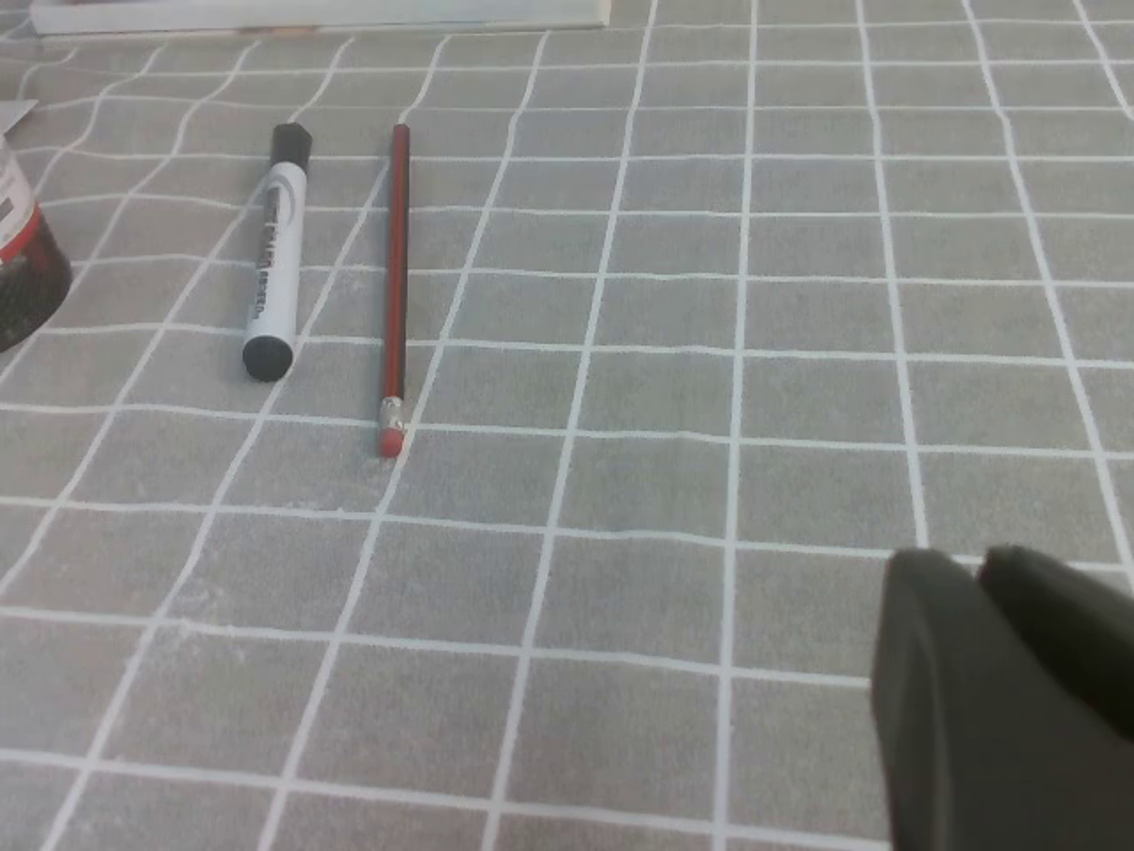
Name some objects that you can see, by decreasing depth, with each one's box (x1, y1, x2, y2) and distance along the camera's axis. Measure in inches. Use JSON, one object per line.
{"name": "white dry-erase marker", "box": [243, 122, 312, 381], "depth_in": 13.3}
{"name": "red pencil", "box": [379, 124, 409, 457], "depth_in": 12.4}

